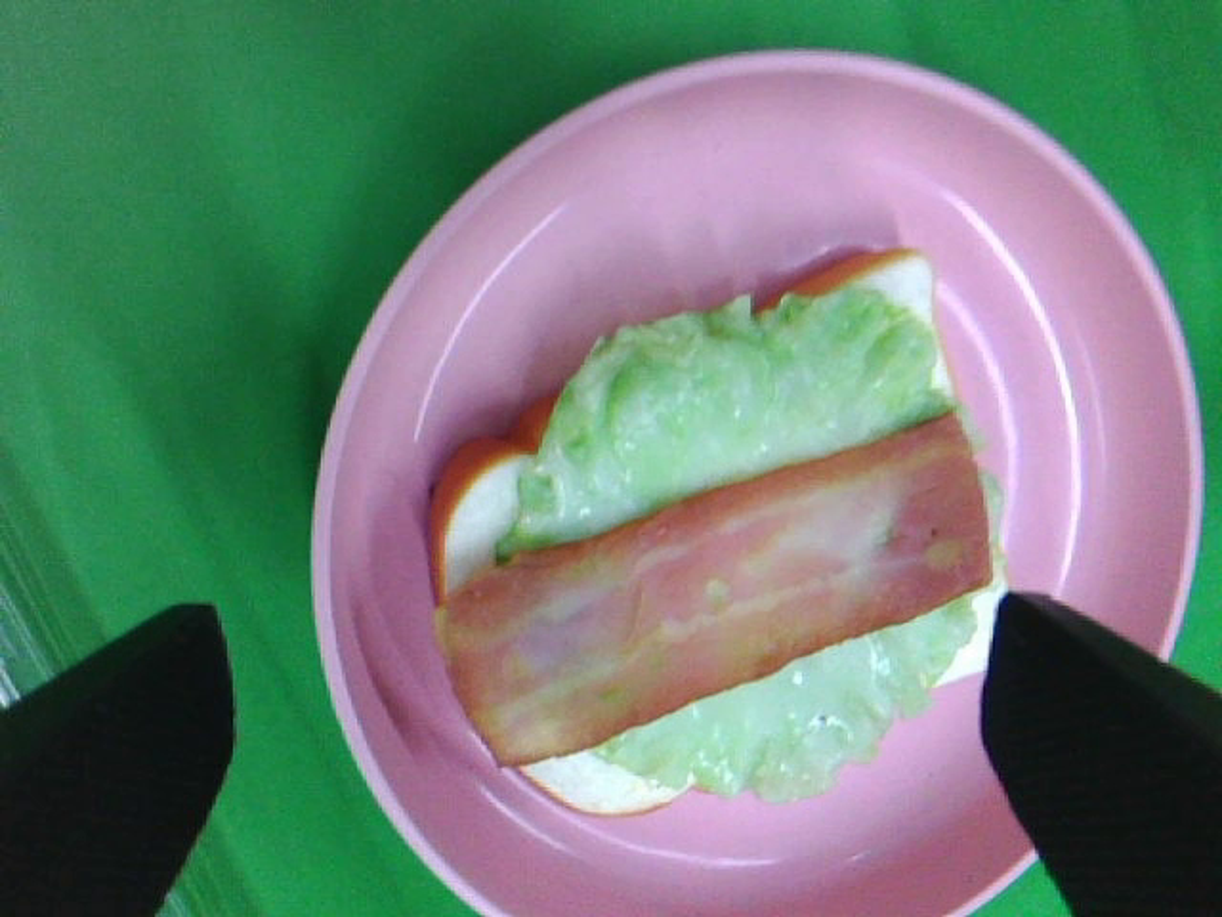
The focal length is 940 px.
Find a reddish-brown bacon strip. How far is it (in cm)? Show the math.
Location: (579, 640)
Edge pixels: (455, 684), (984, 506)
Size in pixels = √((984 − 455)² + (684 − 506)²) = 558 px
Physical size ≈ 12.7 cm
Depth = focal length × physical size / size in pixels = 940 × 12.7 / 558 = 21.4 cm
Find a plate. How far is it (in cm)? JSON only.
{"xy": [684, 191], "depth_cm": 21.5}
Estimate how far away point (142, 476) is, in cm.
20.9
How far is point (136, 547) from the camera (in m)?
0.211
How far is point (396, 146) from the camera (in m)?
0.210
